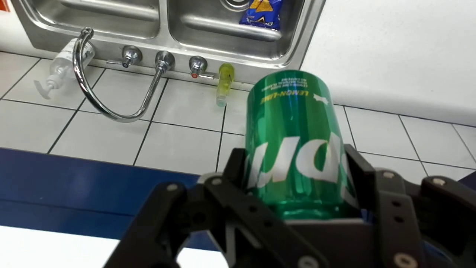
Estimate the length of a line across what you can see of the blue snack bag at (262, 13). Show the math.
Physical size ≈ 9.7 cm
Endpoints: (246, 12), (279, 15)
Size in the image = √((279 − 246)² + (15 − 12)²) = 33 px
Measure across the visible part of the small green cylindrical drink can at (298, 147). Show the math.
Physical size ≈ 5.1 cm
Endpoints: (246, 161), (341, 137)
Size in the image = √((341 − 246)² + (161 − 137)²) = 98 px
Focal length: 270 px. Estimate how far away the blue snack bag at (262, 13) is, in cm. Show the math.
Depth = focal length × physical size ÷ size in the image = 270 × 9.7 ÷ 33 = 79.4 cm
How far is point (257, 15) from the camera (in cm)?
79.7
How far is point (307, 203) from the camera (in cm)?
11.6
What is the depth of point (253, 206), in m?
0.096
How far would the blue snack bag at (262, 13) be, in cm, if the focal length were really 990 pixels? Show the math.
Depth = focal length × physical size ÷ size in the image = 990 × 9.7 ÷ 33 = 291.0 cm
